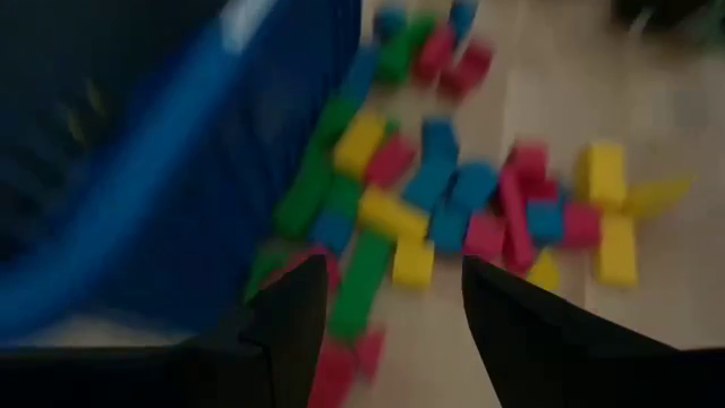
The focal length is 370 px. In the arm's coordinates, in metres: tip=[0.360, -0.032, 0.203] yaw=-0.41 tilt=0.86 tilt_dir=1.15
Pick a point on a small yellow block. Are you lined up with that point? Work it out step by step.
Small yellow block: at (414, 253)
Going straight down, the gripper lands at: (376, 358)
Error right in the image ≈ 0.031 m
Error up in the image ≈ 0.077 m
Image right, in the arm's axes = (cos(yaw), sin(yaw)) = (cos(-0.41), sin(-0.41)) = (0.917, -0.399)
Image up, in the arm's axes = (-sin(yaw), cos(yaw)) = (0.399, 0.917)
Move = error right · image right + error up · image up = 0.031 · (0.917, -0.399) + 0.077 · (0.399, 0.917) = (0.059, 0.058) m
New position = tip + move = (0.360, -0.032) + (0.059, 0.058) = (0.419, 0.026) m
Length of the move = √(0.059² + 0.058²) = 0.083 m
Lined up (within 0.02 m)? 0.083 ≥ 0.02, so no
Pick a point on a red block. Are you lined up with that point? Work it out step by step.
Red block: at (391, 160)
Going straight down, the gripper lands at: (376, 358)
Error right in the image ≈ 0.017 m
Error up in the image ≈ 0.175 m
Image right, in the arm's axes = (cos(yaw), sin(yaw)) = (cos(-0.41), sin(-0.41)) = (0.917, -0.399)
Image up, in the arm's axes = (-sin(yaw), cos(yaw)) = (0.399, 0.917)
Move = error right · image right + error up · image up = 0.017 · (0.917, -0.399) + 0.175 · (0.399, 0.917) = (0.085, 0.154) m
New position = tip + move = (0.360, -0.032) + (0.085, 0.154) = (0.445, 0.122) m
Length of the move = √(0.085² + 0.154²) = 0.176 m
Lined up (within 0.02 m)? 0.176 ≥ 0.02, so no
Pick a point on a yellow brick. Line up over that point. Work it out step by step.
Yellow brick: at (617, 247)
Going straight down, the gripper lands at: (376, 358)
Error right in the image ≈ 0.208 m
Error up in the image ≈ 0.085 m
Image right, in the arm's axes = (cos(yaw), sin(yaw)) = (cos(-0.41), sin(-0.41)) = (0.917, -0.399)
Image up, in the arm's axes = (-sin(yaw), cos(yaw)) = (0.399, 0.917)
Move = error right · image right + error up · image up = 0.208 · (0.917, -0.399) + 0.085 · (0.399, 0.917) = (0.225, -0.005) m
New position = tip + move = (0.360, -0.032) + (0.225, -0.005) = (0.585, -0.037) m
Length of the move = √(0.225² + (-0.005)²) = 0.225 m
Lined up before moving (within 0.02 m)? 0.225 ≥ 0.02, so no
